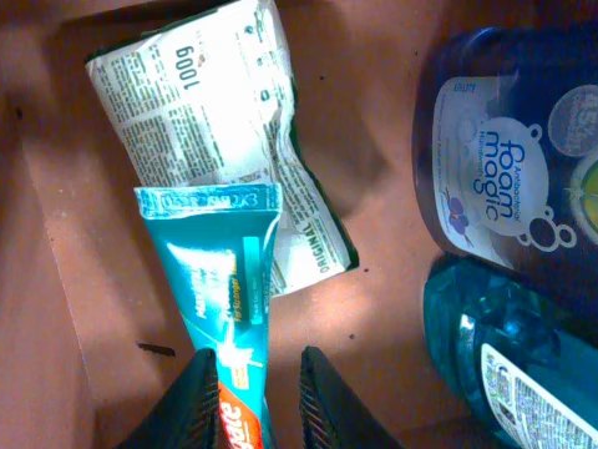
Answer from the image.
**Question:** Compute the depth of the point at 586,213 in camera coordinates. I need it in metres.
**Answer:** It's about 0.093 m away.

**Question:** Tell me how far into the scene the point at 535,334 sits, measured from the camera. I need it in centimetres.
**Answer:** Maybe 13.0 cm.

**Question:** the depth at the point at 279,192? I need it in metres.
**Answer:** Close to 0.093 m.

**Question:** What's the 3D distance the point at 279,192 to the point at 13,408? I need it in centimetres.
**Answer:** Straight line: 8.8 cm.

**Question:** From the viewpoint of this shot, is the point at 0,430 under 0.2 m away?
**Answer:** Yes.

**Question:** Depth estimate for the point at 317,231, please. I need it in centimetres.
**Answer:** Around 12.4 cm.

